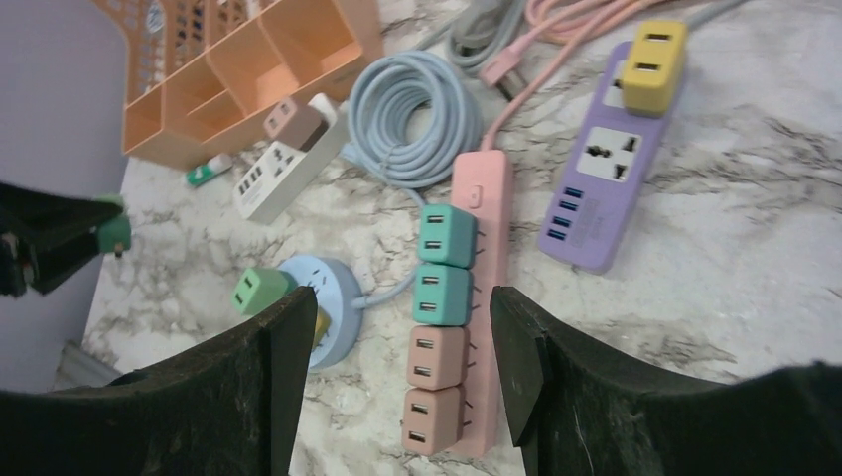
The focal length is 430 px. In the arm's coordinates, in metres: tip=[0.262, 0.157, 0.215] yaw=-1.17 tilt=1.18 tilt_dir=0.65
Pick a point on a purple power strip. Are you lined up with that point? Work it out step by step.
Purple power strip: pixel (618, 141)
Going straight down, the gripper lands at: (550, 318)
Gap right in the image ≈ 0.062 m
Gap up in the image ≈ 0.114 m
Image right, in the arm's axes = (cos(yaw), sin(yaw)) = (cos(-1.17), sin(-1.17)) = (0.390, -0.921)
Image up, in the arm's axes = (-sin(yaw), cos(yaw)) = (0.921, 0.390)
Move = gap right · image right + gap up · image up = 0.062 · (0.390, -0.921) + 0.114 · (0.921, 0.390) = (0.129, -0.013) m
New position = tip + move = (0.262, 0.157) + (0.129, -0.013) = (0.391, 0.144) m
Length of the move = √(0.129² + (-0.013)²) = 0.130 m
Lined up (within 0.02 m)? 0.130 ≥ 0.02, so no
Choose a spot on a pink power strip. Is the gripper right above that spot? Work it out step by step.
Pink power strip: pixel (484, 174)
Going straight down, the gripper lands at: (550, 318)
Gap right in the image ≈ -0.036 m
Gap up in the image ≈ 0.111 m
Image right, in the arm's axes = (cos(yaw), sin(yaw)) = (cos(-1.17), sin(-1.17)) = (0.390, -0.921)
Image up, in the arm's axes = (-sin(yaw), cos(yaw)) = (0.921, 0.390)
Move = gap right · image right + gap up · image up = -0.036 · (0.390, -0.921) + 0.111 · (0.921, 0.390) = (0.088, 0.076) m
New position = tip + move = (0.262, 0.157) + (0.088, 0.076) = (0.350, 0.233) m
Length of the move = √(0.088² + 0.076²) = 0.116 m
Lined up (within 0.02 m)? 0.116 ≥ 0.02, so no
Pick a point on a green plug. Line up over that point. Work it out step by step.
Green plug: pixel (264, 285)
Going straight down, the gripper lands at: (550, 318)
Gap right in the image ≈ -0.231 m
Gap up in the image ≈ 0.033 m
Image right, in the arm's axes = (cos(yaw), sin(yaw)) = (cos(-1.17), sin(-1.17)) = (0.390, -0.921)
Image up, in the arm's axes = (-sin(yaw), cos(yaw)) = (0.921, 0.390)
Move = gap right · image right + gap up · image up = -0.231 · (0.390, -0.921) + 0.033 · (0.921, 0.390) = (-0.060, 0.226) m
New position = tip + move = (0.262, 0.157) + (-0.060, 0.226) = (0.202, 0.383) m
Length of the move = √((-0.060)² + 0.226²) = 0.234 m
Lined up to begin with (within 0.02 m)? 0.234 ≥ 0.02, so no
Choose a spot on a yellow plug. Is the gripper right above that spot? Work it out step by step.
Yellow plug: pixel (653, 69)
Going straight down, the gripper lands at: (550, 318)
Gap right in the image ≈ 0.087 m
Gap up in the image ≈ 0.135 m
Image right, in the arm's axes = (cos(yaw), sin(yaw)) = (cos(-1.17), sin(-1.17)) = (0.390, -0.921)
Image up, in the arm's axes = (-sin(yaw), cos(yaw)) = (0.921, 0.390)
Move = gap right · image right + gap up · image up = 0.087 · (0.390, -0.921) + 0.135 · (0.921, 0.390) = (0.158, -0.027) m
New position = tip + move = (0.262, 0.157) + (0.158, -0.027) = (0.420, 0.130) m
Length of the move = √(0.158² + (-0.027)²) = 0.160 m
Lined up (within 0.02 m)? 0.160 ≥ 0.02, so no
